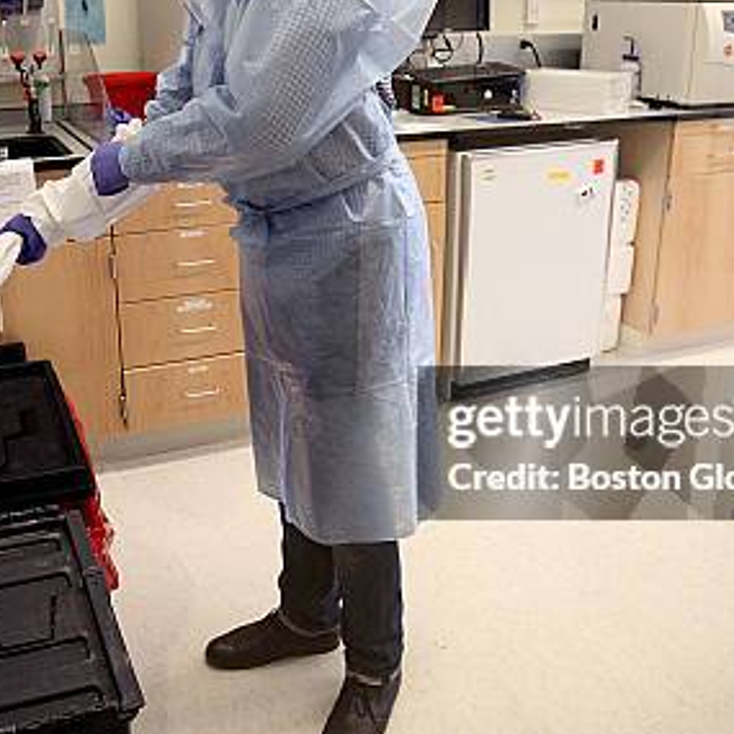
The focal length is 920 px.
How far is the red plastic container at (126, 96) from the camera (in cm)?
272.9
